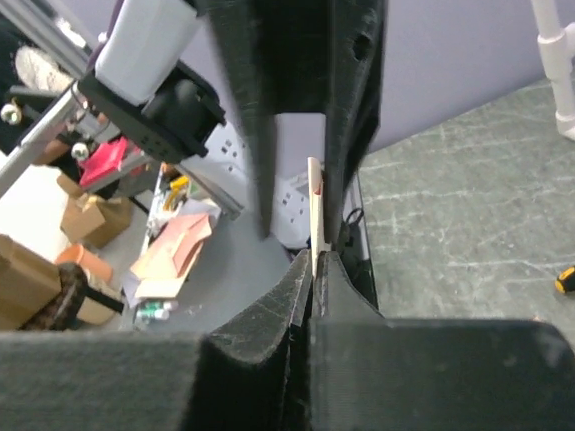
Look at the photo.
Between the point at column 146, row 142 and the point at column 69, row 57, the greater distance from the camera belongs to the point at column 69, row 57.
As far as I can tell, the point at column 507, row 23 is 67.8cm from the camera.
The camera is separated from the point at column 437, row 127 by 80.5cm.
